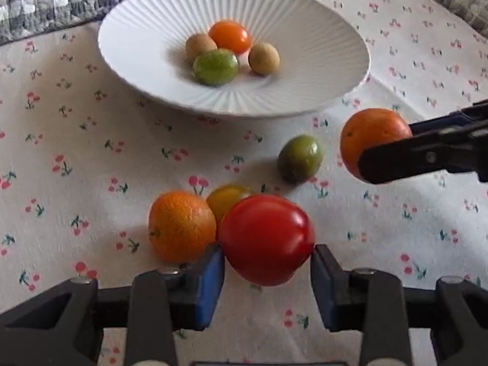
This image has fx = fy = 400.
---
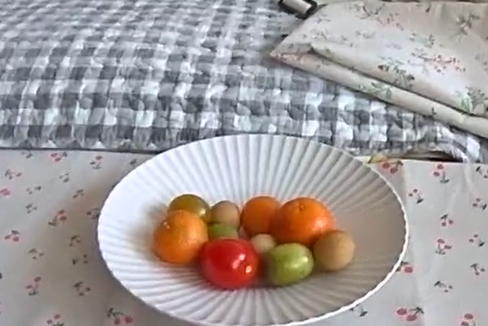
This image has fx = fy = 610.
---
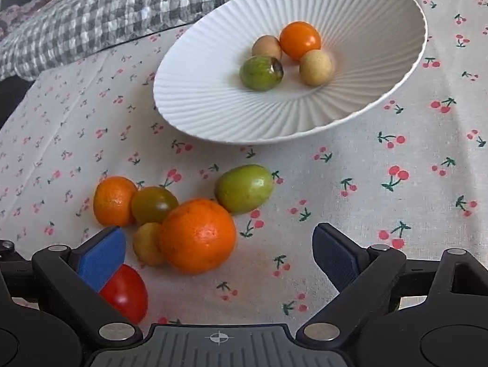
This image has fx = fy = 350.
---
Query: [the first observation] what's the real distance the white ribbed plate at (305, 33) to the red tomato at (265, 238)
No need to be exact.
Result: 258 millimeters
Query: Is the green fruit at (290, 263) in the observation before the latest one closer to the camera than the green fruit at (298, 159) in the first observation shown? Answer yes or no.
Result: no
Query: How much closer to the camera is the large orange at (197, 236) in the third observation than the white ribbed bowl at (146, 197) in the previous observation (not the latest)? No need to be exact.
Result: 273 millimeters
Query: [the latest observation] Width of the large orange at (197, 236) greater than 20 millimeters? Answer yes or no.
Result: yes
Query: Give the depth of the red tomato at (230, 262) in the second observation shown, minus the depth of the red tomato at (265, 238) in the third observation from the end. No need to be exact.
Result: 249 millimeters
